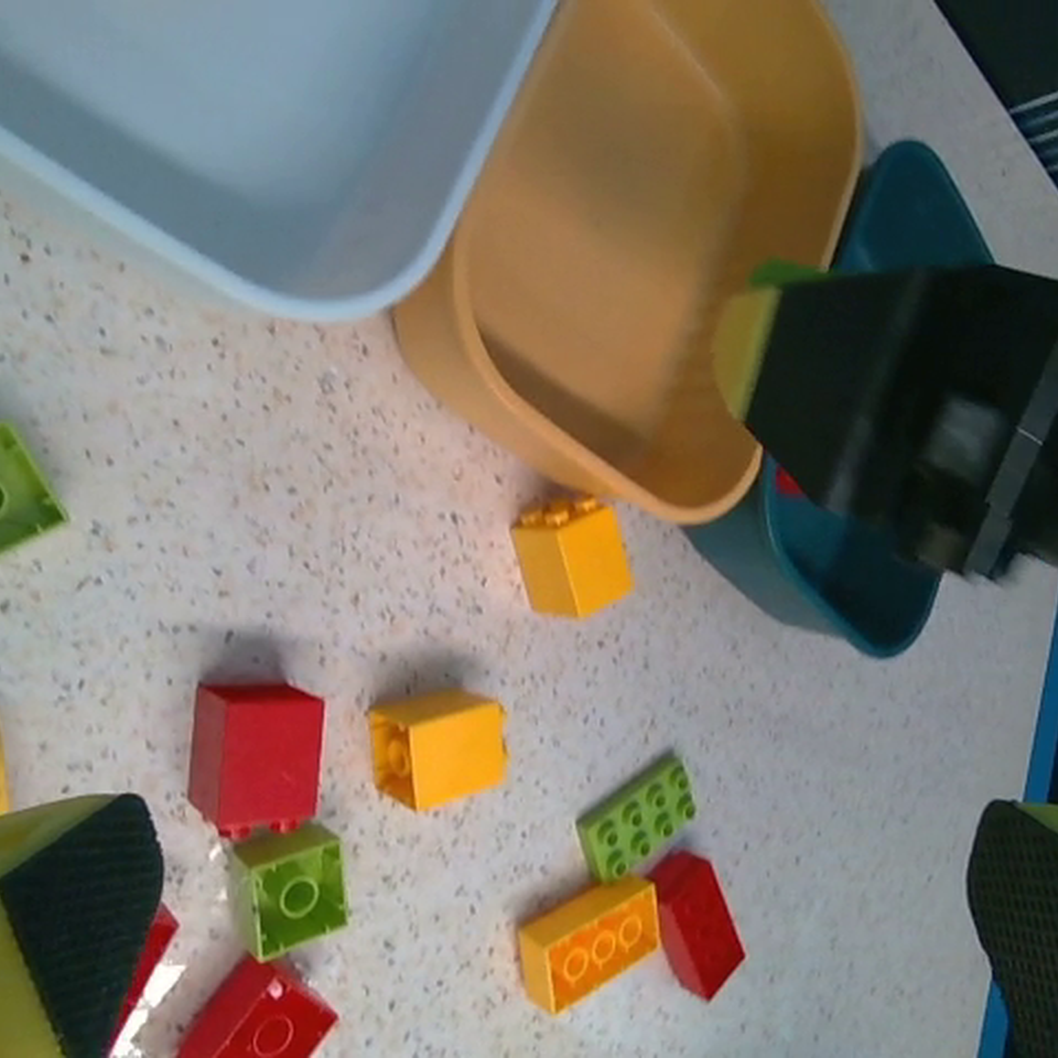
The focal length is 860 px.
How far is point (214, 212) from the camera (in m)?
0.277
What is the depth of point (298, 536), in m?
0.301
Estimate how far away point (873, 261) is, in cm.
49.5
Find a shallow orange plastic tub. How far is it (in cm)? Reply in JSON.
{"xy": [675, 153], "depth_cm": 40.7}
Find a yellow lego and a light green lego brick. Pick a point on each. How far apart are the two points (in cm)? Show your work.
Yellow lego: pixel (602, 931), depth ≈ 36.8 cm
Light green lego brick: pixel (283, 876), depth ≈ 28.2 cm
Difference in the image plane ≈ 12.5 cm
Depth difference = 36.8 - 28.2 = 8.6 cm
Distance = √(difference in the image plane² + depth difference²) = √(12.5² + 8.6²) = 15.2 cm
